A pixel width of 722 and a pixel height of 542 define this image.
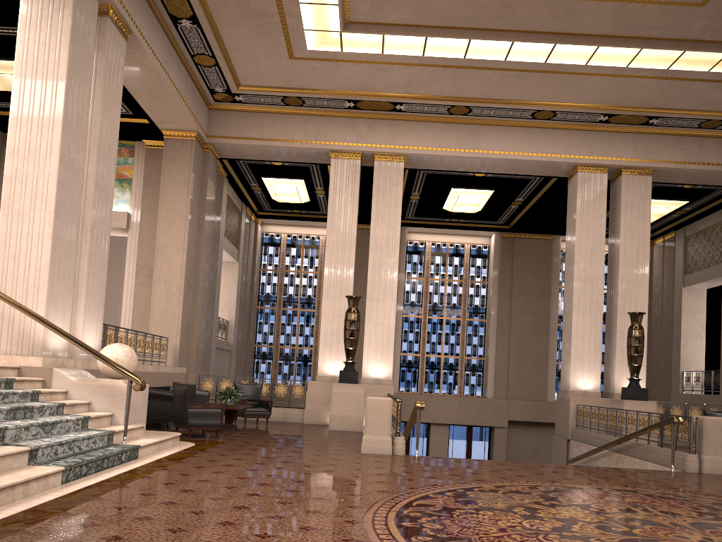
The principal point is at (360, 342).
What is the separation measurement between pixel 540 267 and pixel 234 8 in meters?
13.7

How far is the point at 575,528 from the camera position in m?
4.81

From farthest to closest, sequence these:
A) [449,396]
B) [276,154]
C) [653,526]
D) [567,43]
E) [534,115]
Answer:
[449,396]
[276,154]
[534,115]
[567,43]
[653,526]

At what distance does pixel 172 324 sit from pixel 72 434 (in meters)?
7.39

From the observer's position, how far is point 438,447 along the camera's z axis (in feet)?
67.8

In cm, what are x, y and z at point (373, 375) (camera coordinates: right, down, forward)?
(28, 77, 1425)

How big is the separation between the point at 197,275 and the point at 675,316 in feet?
47.8

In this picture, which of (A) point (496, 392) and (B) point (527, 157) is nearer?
(B) point (527, 157)

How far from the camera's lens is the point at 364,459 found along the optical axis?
8.17 meters

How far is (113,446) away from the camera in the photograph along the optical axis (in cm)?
686

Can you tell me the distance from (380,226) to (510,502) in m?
9.73

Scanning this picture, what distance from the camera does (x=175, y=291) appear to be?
13.7m

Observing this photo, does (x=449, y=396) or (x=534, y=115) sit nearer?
(x=534, y=115)

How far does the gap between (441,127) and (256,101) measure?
4281 mm

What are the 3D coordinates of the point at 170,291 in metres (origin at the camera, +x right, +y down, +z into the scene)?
(-4.20, -1.11, 13.68)

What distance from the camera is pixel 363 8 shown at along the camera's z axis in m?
10.7

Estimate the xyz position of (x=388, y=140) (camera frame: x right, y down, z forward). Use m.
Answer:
(0.65, -4.67, 14.41)

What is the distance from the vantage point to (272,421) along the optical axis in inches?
549

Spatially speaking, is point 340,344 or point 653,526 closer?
point 653,526

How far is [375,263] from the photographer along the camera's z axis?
567 inches

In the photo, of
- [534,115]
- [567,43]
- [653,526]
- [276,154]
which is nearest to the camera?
[653,526]

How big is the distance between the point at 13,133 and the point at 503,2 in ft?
25.7

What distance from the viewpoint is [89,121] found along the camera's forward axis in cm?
910
